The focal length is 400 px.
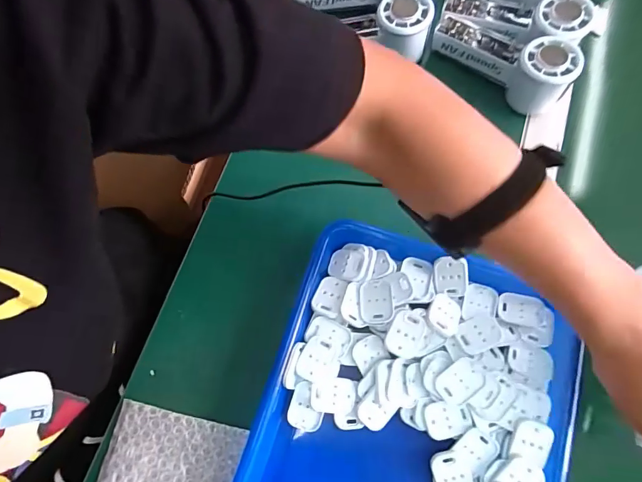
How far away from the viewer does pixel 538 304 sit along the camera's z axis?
0.373 meters

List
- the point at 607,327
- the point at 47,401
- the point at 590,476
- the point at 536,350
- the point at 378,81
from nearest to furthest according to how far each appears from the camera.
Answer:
the point at 378,81 → the point at 607,327 → the point at 47,401 → the point at 536,350 → the point at 590,476

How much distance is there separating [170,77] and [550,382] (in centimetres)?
37.1

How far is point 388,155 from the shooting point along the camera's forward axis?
0.250 m

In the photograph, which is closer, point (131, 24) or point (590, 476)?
point (131, 24)

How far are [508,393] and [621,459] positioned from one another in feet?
1.704

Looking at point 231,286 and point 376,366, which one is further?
point 231,286

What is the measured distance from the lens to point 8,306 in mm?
245

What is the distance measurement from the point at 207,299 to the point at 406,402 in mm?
232

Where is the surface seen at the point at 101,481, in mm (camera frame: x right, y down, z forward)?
(-189, 207, 348)

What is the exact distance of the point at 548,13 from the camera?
0.420 metres

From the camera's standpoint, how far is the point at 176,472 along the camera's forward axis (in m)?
0.352

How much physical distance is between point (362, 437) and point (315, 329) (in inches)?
4.05

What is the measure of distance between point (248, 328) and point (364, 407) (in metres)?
0.158

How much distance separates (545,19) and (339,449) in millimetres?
474

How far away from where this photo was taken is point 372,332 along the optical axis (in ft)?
1.215

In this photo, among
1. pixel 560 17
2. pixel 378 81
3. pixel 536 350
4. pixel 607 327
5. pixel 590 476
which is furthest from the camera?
pixel 590 476

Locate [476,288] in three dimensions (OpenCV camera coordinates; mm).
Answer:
(148, 45, 383)

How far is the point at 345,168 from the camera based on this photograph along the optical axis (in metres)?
0.400

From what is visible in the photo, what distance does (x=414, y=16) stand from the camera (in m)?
0.418

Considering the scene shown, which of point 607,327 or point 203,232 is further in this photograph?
point 203,232

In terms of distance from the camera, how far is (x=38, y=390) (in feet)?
1.040

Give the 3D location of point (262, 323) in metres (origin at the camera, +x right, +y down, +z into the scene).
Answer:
(-0.065, 0.092, 0.447)
